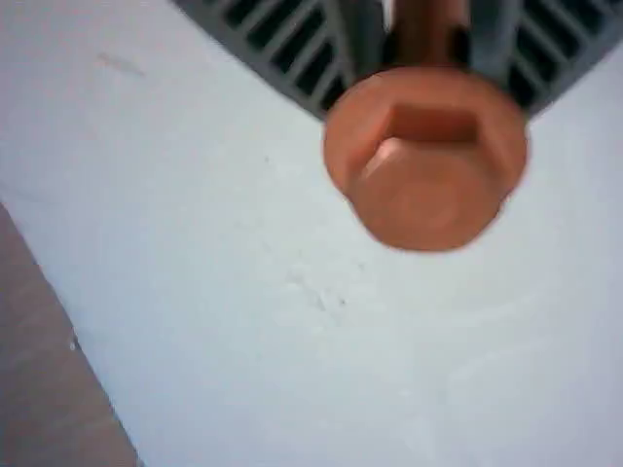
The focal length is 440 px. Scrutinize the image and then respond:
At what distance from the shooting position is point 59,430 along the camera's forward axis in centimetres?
24.7

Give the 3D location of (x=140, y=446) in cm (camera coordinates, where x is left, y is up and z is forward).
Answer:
(9.2, -12.5, 25.5)

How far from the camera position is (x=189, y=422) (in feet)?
0.874

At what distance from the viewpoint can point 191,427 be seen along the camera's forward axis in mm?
266

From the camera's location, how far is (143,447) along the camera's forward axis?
25.6 cm

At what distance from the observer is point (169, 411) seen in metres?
0.264

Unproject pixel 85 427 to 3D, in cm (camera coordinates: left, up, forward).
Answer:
(12.2, -11.3, 25.2)

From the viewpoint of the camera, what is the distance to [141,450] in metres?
0.255

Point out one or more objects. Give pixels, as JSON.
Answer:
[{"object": "held bolt", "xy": [425, 157]}]

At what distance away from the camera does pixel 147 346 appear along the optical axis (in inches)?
10.33

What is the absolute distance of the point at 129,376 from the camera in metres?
0.260
